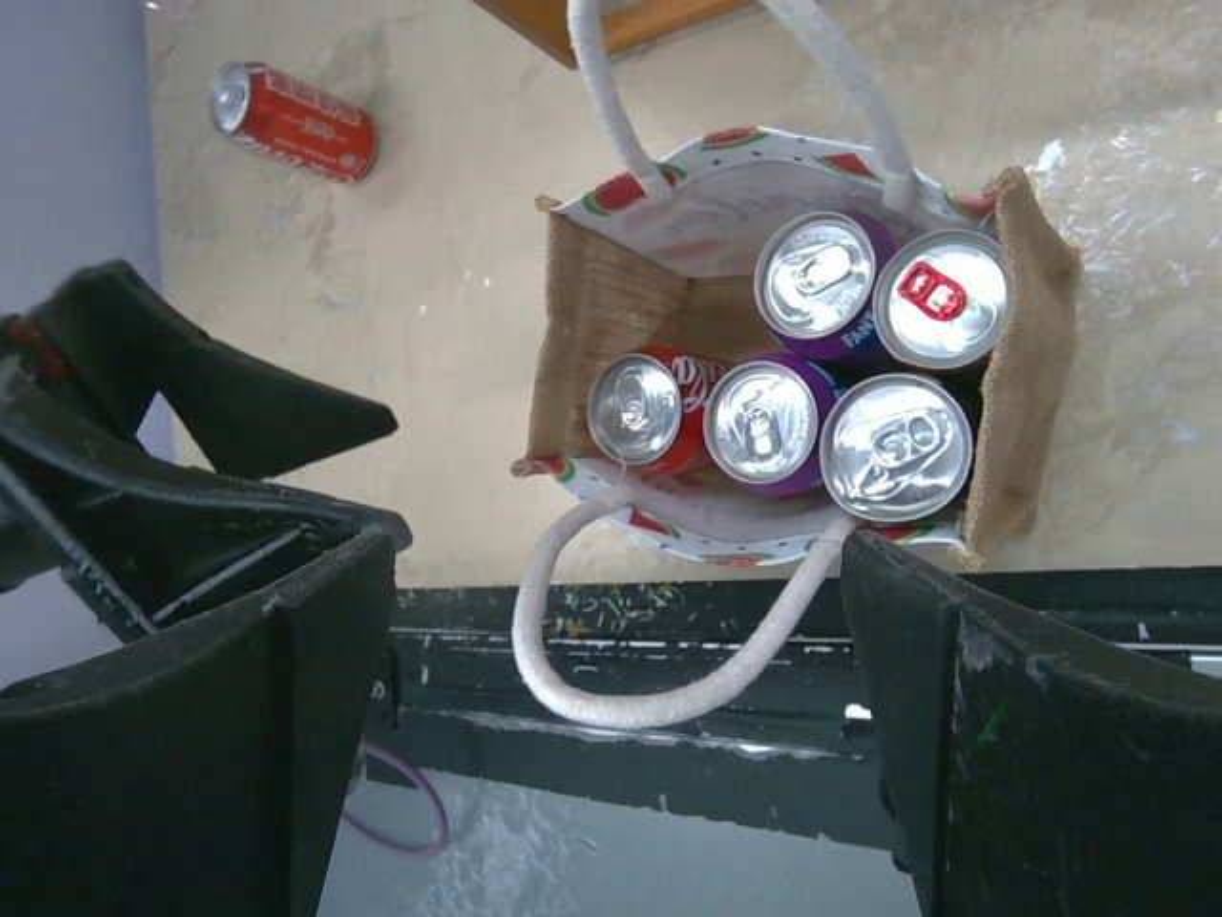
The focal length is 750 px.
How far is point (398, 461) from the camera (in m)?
0.63
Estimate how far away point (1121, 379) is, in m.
0.36
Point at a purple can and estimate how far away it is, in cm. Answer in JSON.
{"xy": [762, 423], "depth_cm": 33.1}
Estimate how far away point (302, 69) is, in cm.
68.8
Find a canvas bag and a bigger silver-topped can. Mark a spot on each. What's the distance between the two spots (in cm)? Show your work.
Canvas bag: pixel (575, 325), depth ~ 37.4 cm
Bigger silver-topped can: pixel (896, 446), depth ~ 27.0 cm
Difference in the image plane ~ 13.8 cm
Depth difference = 37.4 - 27.0 = 10.4 cm
Straight-line distance = sqrt(difference in the image plane**2 + depth difference**2) = sqrt(13.8**2 + 10.4**2) = 17.3 cm
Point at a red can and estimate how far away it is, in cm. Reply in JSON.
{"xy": [634, 405], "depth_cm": 36.5}
